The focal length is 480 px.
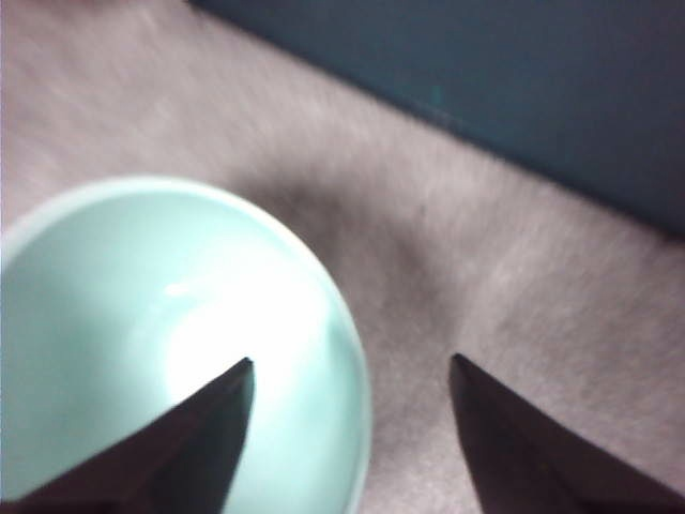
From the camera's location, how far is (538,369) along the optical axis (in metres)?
0.160

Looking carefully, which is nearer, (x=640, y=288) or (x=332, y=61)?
(x=640, y=288)

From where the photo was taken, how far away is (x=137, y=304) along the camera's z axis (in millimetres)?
169

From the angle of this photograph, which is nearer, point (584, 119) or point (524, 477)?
point (524, 477)

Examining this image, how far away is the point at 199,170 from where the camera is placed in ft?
0.616

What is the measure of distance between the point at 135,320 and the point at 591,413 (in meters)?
0.156

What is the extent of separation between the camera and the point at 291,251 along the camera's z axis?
0.480 feet

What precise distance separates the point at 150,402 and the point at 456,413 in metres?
0.116

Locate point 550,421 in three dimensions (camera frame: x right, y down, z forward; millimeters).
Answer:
(36, 30, 87)

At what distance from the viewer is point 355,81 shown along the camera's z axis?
0.177 meters

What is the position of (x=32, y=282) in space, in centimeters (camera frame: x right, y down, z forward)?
(-9.5, 0.8, 14.4)

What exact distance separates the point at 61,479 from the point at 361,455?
8.1 cm

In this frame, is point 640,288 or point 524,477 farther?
point 640,288

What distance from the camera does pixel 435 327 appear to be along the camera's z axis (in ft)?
0.547

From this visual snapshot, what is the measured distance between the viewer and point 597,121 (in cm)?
16.2

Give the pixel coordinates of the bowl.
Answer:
(140, 343)

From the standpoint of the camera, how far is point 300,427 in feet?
0.532

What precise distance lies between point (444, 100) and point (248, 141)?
7.5 centimetres
